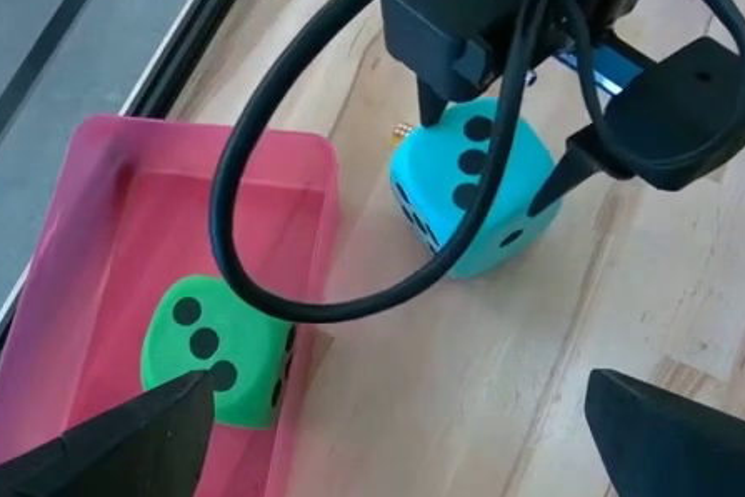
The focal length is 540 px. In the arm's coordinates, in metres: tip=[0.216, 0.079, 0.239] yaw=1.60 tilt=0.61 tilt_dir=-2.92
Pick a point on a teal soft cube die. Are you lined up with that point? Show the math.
Teal soft cube die: at (440, 155)
Where the gripper would land if lowered vertically: (424, 419)
Offset right in the picture ~ 0.016 m
Offset up in the picture ~ 0.148 m
Picture right, in the arm's axes = (cos(yaw), sin(yaw)) = (cos(1.60), sin(1.60)) = (-0.029, 1.000)
Picture up, in the arm's axes = (-sin(yaw), cos(yaw)) = (-1.000, -0.029)
Move = offset right * picture right + offset up * picture up = 0.016 * (-0.029, 1.000) + 0.148 * (-1.000, -0.029) = (-0.148, 0.012) m
Target = tip + move = (0.216, 0.079) + (-0.148, 0.012) = (0.068, 0.091) m
Distance to move = sqrt((-0.148)**2 + 0.012**2) = 0.148 m
Lined up (within 0.02 m)? 0.148 >= 0.02, so no
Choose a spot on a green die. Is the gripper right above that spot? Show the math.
Green die: at (210, 334)
Where the gripper would land if lowered vertically: (424, 419)
Offset right in the picture ~ -0.116 m
Offset up in the picture ~ 0.045 m
Picture right, in the arm's axes = (cos(yaw), sin(yaw)) = (cos(1.60), sin(1.60)) = (-0.029, 1.000)
Picture up, in the arm's axes = (-sin(yaw), cos(yaw)) = (-1.000, -0.029)
Move = offset right * picture right + offset up * picture up = -0.116 * (-0.029, 1.000) + 0.045 * (-1.000, -0.029) = (-0.042, -0.117) m
Target = tip + move = (0.216, 0.079) + (-0.042, -0.117) = (0.174, -0.038) m
Distance to move = sqrt((-0.042)**2 + (-0.117)**2) = 0.124 m
Lined up (within 0.02 m)? 0.124 >= 0.02, so no
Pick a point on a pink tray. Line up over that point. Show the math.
Pink tray: at (125, 234)
Where the gripper would land if lowered vertically: (424, 419)
Offset right in the picture ~ -0.224 m
Offset up in the picture ~ 0.142 m
Picture right, in the arm's axes = (cos(yaw), sin(yaw)) = (cos(1.60), sin(1.60)) = (-0.029, 1.000)
Picture up, in the arm's axes = (-sin(yaw), cos(yaw)) = (-1.000, -0.029)
Move = offset right * picture right + offset up * picture up = -0.224 * (-0.029, 1.000) + 0.142 * (-1.000, -0.029) = (-0.136, -0.228) m
Target = tip + move = (0.216, 0.079) + (-0.136, -0.228) = (0.080, -0.149) m
Distance to move = sqrt((-0.136)**2 + (-0.228)**2) = 0.265 m
Lined up already (within 0.02 m)? 0.265 >= 0.02, so no
